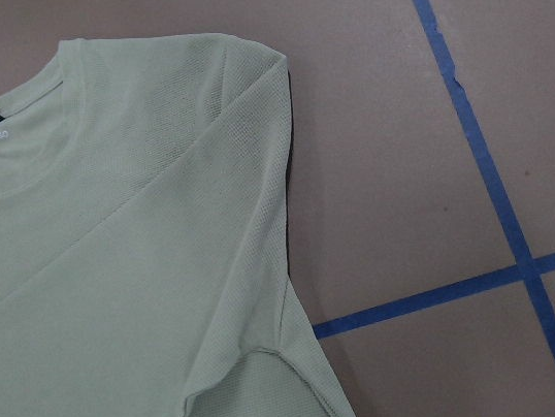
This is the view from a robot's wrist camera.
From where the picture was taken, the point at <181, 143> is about 377 millimetres away.
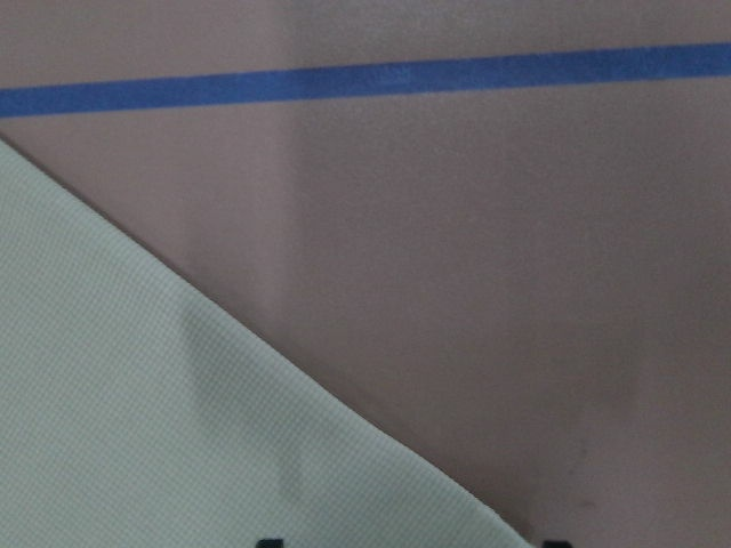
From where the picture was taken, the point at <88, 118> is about 180 millimetres away.
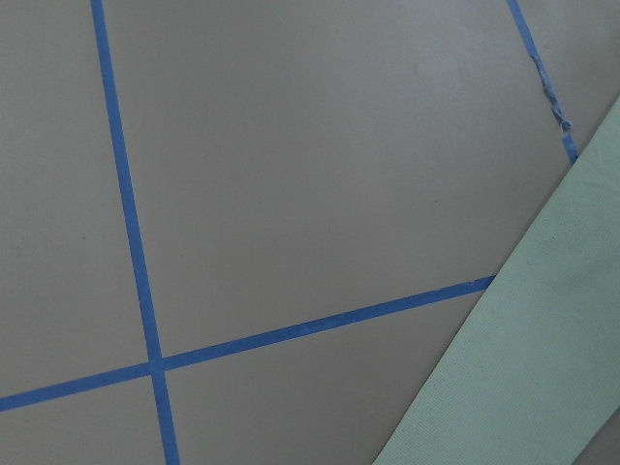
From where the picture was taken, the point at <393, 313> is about 374 millimetres away.
